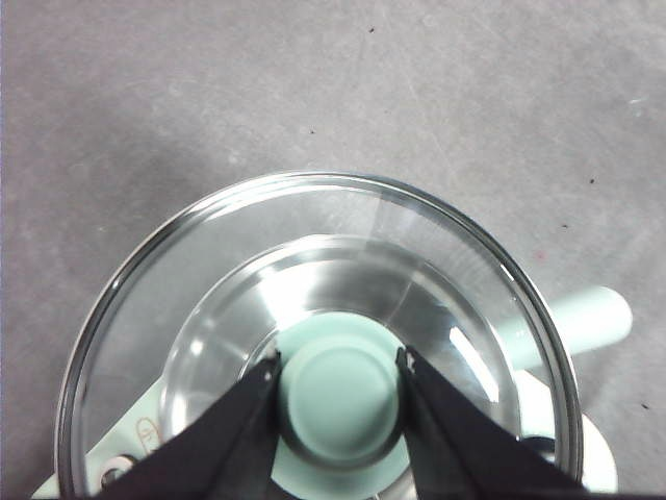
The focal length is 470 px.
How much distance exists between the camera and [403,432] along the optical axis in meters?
0.110

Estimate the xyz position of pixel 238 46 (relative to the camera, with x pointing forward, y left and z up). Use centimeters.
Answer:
(43.7, 9.4, 18.8)

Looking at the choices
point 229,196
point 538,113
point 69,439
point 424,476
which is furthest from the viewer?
point 538,113

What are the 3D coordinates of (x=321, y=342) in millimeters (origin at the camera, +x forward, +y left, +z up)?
(110, 5, -21)

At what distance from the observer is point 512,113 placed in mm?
432

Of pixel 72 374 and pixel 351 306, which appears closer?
pixel 72 374

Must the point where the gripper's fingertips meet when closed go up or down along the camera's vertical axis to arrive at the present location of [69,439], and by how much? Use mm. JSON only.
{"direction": "down", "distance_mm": 24}

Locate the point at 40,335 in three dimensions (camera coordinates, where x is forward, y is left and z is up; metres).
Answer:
(0.341, 0.216, -0.061)

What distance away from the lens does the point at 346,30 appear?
45.2 cm

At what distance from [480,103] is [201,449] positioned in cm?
42.0

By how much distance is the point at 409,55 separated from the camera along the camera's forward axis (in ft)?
1.468

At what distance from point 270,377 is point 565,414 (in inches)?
3.81

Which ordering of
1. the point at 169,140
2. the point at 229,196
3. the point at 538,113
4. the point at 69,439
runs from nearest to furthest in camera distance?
the point at 69,439
the point at 229,196
the point at 169,140
the point at 538,113

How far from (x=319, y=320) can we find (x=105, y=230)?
0.311m

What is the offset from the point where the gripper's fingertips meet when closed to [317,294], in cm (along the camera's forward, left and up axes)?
(5.1, 0.9, 1.3)

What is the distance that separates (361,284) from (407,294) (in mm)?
18

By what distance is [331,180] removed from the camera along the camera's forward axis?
0.538ft

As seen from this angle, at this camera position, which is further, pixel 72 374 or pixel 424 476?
pixel 72 374

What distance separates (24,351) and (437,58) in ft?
1.377

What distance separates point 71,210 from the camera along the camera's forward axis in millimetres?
374

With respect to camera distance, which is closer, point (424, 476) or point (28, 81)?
point (424, 476)

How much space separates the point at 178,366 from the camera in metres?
0.156

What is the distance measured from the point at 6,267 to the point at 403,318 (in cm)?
32.8

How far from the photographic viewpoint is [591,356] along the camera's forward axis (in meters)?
0.363

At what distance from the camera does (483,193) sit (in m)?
0.404

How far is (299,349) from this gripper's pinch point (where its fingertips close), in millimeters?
17

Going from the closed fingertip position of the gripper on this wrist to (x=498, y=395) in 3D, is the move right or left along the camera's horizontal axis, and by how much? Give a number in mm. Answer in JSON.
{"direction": "right", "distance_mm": 52}
